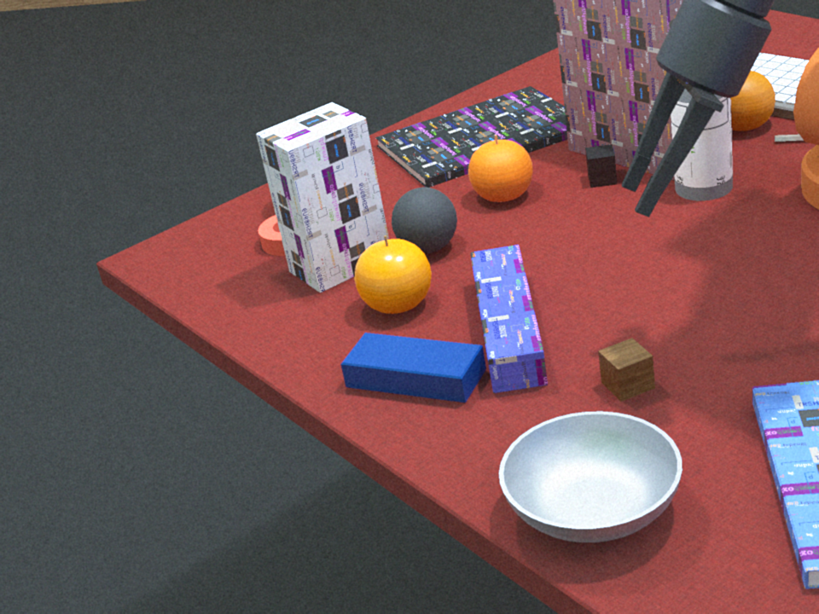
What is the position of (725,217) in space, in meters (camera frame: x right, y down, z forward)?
(0.311, -0.089, 1.255)

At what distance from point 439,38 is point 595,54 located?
2491 mm

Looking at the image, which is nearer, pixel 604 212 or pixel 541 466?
pixel 541 466

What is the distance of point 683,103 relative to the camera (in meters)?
1.242

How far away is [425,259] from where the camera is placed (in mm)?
1182

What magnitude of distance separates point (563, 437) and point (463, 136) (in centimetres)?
60.2

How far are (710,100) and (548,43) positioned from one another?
2.757 metres

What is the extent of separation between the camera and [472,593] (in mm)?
1820

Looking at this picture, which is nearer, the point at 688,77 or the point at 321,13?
the point at 688,77

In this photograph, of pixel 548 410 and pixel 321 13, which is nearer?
pixel 548 410

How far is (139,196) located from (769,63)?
1980 millimetres

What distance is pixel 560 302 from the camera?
1.171 metres

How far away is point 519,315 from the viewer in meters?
1.098

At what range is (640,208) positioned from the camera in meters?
0.974

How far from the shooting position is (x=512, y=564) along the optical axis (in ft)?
2.976

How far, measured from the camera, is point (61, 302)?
2757 millimetres

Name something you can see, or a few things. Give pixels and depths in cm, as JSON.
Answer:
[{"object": "block", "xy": [415, 367], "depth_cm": 107.1}, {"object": "bowl", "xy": [591, 476], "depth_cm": 95.2}]

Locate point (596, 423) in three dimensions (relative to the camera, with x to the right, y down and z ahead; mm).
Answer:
(142, 88, 964)
